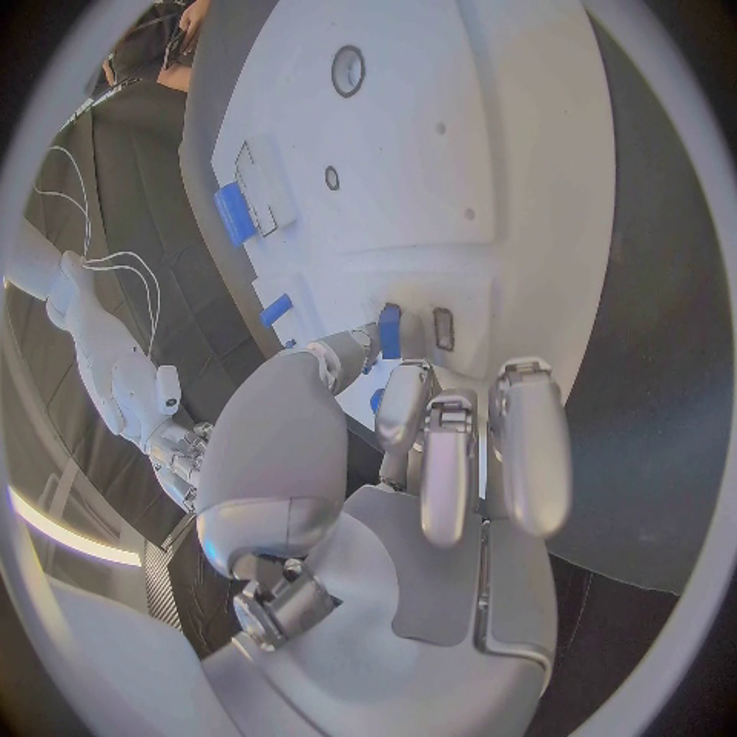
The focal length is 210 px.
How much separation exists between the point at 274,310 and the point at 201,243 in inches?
36.07

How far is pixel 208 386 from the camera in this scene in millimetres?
872

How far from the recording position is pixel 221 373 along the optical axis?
929mm

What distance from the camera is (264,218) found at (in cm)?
14.9

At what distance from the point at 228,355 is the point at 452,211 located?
46.09 inches

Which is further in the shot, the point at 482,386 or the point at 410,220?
the point at 482,386

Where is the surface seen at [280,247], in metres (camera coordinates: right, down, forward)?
(-0.099, -0.107, 0.195)

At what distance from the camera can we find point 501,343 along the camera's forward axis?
10.1 centimetres

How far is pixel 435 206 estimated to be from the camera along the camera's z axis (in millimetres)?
78

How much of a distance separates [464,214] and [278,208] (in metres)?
0.143

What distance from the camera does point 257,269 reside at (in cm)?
26.9

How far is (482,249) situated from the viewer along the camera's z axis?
3.20 inches

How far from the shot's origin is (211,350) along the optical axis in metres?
0.853

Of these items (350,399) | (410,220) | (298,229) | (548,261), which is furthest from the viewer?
(350,399)

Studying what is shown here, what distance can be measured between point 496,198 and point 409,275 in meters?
0.059

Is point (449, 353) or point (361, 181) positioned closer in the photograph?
point (361, 181)

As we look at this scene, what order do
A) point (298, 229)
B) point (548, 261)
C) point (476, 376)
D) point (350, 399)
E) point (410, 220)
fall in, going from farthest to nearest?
1. point (350, 399)
2. point (298, 229)
3. point (476, 376)
4. point (410, 220)
5. point (548, 261)

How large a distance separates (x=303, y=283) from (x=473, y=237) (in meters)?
0.170

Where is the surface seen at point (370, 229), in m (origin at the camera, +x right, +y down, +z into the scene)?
(-0.001, -0.066, 0.108)

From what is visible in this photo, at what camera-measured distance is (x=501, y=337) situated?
0.099 metres

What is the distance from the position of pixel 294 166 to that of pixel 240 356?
1.109 m

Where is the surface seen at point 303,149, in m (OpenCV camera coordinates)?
(-0.046, -0.121, 0.104)

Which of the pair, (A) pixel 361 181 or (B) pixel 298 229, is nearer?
(A) pixel 361 181
